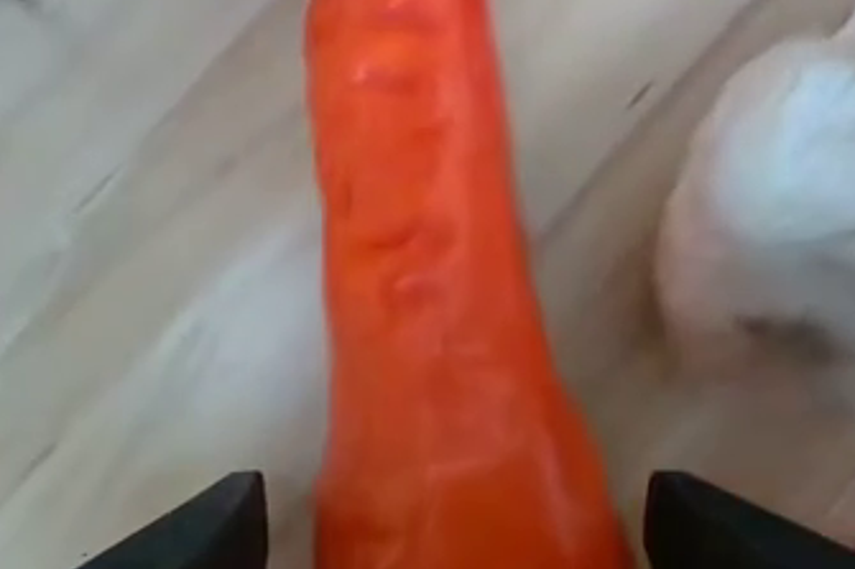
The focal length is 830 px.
How far is it from the fingertips to the red-orange carrot at (465,491) in inches?
Answer: 0.7
